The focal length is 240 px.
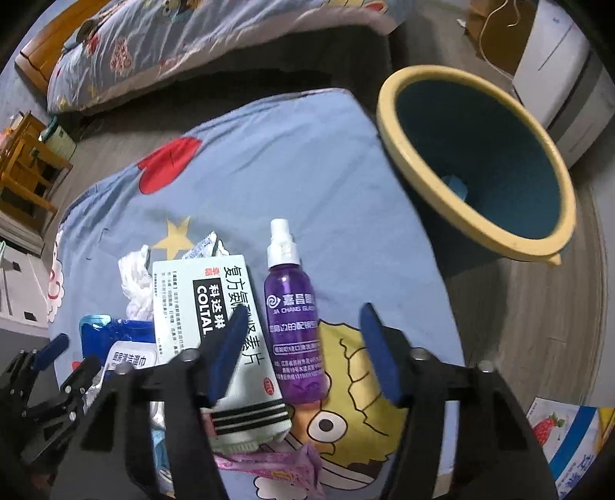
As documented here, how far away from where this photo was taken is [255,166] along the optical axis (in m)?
0.21

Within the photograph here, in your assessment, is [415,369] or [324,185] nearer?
[415,369]

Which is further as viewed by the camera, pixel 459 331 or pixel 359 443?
pixel 459 331

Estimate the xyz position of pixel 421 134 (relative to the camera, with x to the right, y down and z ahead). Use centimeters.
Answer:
(17.9, -17.9, 29.8)

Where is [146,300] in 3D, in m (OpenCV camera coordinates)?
(-0.138, 0.042, 0.170)

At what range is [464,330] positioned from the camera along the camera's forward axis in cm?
34.5

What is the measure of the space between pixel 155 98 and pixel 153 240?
3.174 ft

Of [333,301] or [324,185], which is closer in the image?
[333,301]

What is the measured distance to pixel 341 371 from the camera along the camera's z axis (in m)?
0.15

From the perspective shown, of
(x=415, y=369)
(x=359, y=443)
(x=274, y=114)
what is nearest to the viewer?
(x=415, y=369)

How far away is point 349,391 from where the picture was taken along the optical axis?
0.14 meters

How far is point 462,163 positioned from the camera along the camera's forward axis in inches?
12.75

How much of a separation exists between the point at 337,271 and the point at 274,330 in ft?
0.20

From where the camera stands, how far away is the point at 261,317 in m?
0.17

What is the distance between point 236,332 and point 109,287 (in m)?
0.22

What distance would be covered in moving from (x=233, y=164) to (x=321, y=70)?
1.138 ft

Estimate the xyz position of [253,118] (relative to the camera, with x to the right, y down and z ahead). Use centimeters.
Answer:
(-5.6, -14.7, 22.6)

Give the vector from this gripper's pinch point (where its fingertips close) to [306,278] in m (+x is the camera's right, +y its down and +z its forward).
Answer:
(0.000, -0.019, 0.028)

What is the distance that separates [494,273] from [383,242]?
1.246 feet

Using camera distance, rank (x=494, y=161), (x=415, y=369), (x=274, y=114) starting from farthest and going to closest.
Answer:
(x=494, y=161) > (x=274, y=114) > (x=415, y=369)

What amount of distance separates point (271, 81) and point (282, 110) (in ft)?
1.78

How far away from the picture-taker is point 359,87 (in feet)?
1.22

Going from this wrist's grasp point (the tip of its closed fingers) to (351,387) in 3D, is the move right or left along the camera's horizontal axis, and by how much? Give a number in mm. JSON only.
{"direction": "right", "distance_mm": 32}

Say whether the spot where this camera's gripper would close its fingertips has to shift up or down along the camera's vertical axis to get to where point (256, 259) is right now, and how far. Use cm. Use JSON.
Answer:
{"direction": "up", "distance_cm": 3.1}

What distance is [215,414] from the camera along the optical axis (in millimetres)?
104

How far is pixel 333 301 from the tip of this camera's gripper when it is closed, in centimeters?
4.0

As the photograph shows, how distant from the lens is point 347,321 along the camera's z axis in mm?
158
